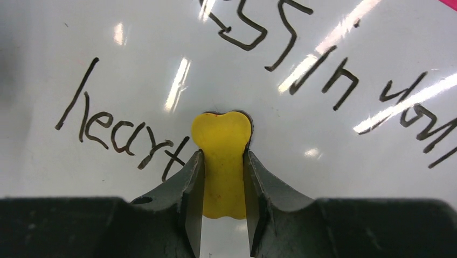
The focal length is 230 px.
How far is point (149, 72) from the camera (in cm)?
15.3
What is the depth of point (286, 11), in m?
0.136
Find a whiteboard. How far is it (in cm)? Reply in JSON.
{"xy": [178, 69], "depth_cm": 15.1}
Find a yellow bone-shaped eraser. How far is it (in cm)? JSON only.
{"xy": [221, 131], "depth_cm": 14.0}
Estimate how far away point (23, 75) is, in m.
0.163
